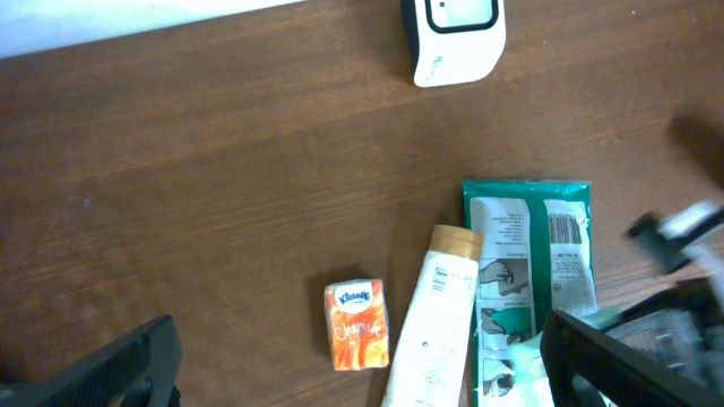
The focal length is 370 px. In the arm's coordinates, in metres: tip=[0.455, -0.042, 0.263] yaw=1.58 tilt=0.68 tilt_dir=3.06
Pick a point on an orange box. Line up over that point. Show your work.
Orange box: at (355, 309)
Going straight down, the gripper lands at: (341, 299)
Offset right in the picture: about 0.014 m
Offset up in the picture: about -0.009 m
Picture right, in the arm's axes = (cos(yaw), sin(yaw)) = (cos(1.58), sin(1.58)) = (-0.009, 1.000)
Picture up, in the arm's axes = (-sin(yaw), cos(yaw)) = (-1.000, -0.009)
Move = offset right * picture right + offset up * picture up = 0.014 * (-0.009, 1.000) + (-0.009) * (-1.000, -0.009) = (0.009, 0.014) m
New position = tip + move = (0.455, -0.042) + (0.009, 0.014) = (0.464, -0.028) m
Length of the move = sqrt(0.009^2 + 0.014^2) = 0.017 m
Lined up before the move (within 0.02 m)? 0.017 < 0.02, so yes
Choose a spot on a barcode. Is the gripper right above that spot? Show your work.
Barcode: at (563, 227)
Going straight down, the gripper lands at: (341, 299)
Offset right in the picture: about 0.228 m
Offset up in the picture: about 0.072 m
Picture right, in the arm's axes = (cos(yaw), sin(yaw)) = (cos(1.58), sin(1.58)) = (-0.009, 1.000)
Picture up, in the arm's axes = (-sin(yaw), cos(yaw)) = (-1.000, -0.009)
Move = offset right * picture right + offset up * picture up = 0.228 * (-0.009, 1.000) + 0.072 * (-1.000, -0.009) = (-0.074, 0.227) m
New position = tip + move = (0.455, -0.042) + (-0.074, 0.227) = (0.381, 0.185) m
Length of the move = sqrt((-0.074)^2 + 0.227^2) = 0.239 m
Lined up (within 0.02 m)? 0.239 >= 0.02, so no
